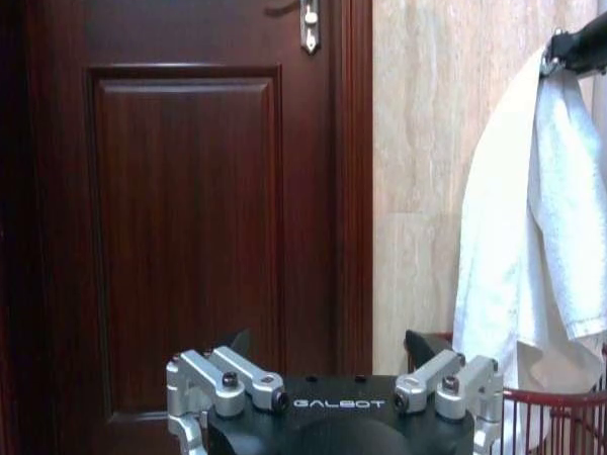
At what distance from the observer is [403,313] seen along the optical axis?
0.71 metres

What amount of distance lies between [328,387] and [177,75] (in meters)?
0.76

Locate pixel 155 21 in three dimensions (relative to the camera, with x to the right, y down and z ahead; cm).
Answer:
(-33.6, -35.1, 75.5)

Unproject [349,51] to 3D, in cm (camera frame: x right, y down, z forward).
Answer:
(9.4, -26.9, 66.4)

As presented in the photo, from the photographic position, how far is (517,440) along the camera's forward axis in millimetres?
505

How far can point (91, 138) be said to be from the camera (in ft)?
2.51

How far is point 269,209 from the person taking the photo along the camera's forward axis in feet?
2.60

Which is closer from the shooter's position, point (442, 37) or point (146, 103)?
point (442, 37)

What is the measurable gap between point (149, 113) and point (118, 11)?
0.588 feet

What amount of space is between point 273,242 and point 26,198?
0.54 m

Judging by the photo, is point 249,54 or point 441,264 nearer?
point 441,264

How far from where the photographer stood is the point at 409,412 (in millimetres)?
127

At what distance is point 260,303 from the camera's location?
0.81 metres

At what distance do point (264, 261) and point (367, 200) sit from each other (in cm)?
27.7

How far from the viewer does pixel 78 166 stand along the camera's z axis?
2.511 ft

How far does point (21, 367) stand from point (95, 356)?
0.433 ft

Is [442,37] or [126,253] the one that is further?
[126,253]

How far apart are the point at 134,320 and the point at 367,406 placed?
801 millimetres

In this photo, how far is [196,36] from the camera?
0.76 meters

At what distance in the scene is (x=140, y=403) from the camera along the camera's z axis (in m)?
0.81

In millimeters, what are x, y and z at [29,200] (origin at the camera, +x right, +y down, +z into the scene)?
(-605, -44, 742)
